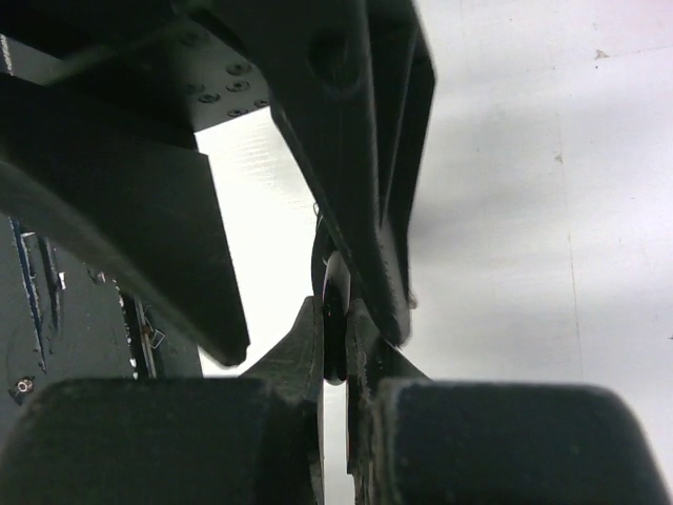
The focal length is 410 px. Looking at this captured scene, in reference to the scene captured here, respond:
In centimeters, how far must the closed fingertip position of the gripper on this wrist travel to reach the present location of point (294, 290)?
11.3

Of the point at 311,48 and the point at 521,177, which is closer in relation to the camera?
the point at 311,48

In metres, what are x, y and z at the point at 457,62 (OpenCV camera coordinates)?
(0.068, -0.113, 0.238)

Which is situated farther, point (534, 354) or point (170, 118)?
point (534, 354)

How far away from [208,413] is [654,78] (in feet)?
0.97

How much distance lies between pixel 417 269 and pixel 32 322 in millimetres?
253

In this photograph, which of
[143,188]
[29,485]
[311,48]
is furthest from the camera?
[143,188]

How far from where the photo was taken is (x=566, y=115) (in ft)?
0.78

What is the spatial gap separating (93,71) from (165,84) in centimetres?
1.7

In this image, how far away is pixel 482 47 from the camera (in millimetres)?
236

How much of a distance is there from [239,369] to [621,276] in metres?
0.24

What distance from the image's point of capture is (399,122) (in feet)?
0.33

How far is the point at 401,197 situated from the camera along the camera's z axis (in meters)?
0.12

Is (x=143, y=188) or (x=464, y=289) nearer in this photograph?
(x=143, y=188)

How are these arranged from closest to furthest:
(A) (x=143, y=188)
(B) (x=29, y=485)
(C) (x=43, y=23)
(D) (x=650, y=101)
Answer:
(B) (x=29, y=485) < (C) (x=43, y=23) < (A) (x=143, y=188) < (D) (x=650, y=101)

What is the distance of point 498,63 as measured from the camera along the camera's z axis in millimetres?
236

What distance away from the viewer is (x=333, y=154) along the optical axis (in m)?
0.08

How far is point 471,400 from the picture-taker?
0.03 metres

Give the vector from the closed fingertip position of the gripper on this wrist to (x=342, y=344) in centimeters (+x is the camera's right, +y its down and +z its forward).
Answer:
(0.1, 0.3, -4.5)

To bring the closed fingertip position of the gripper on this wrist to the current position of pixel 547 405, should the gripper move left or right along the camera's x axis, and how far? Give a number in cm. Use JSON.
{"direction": "right", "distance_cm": 1.7}

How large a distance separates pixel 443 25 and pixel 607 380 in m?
0.24

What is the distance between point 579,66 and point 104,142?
0.25 metres

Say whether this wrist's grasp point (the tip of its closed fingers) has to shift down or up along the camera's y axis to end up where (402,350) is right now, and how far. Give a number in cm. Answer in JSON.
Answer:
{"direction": "down", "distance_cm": 4.0}

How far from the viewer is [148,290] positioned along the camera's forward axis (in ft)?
0.35

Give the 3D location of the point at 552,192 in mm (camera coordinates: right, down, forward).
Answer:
(126, -39, 242)

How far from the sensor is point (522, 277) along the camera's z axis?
24.9 cm

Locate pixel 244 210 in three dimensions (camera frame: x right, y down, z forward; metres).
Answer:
(-0.059, -0.029, 0.256)
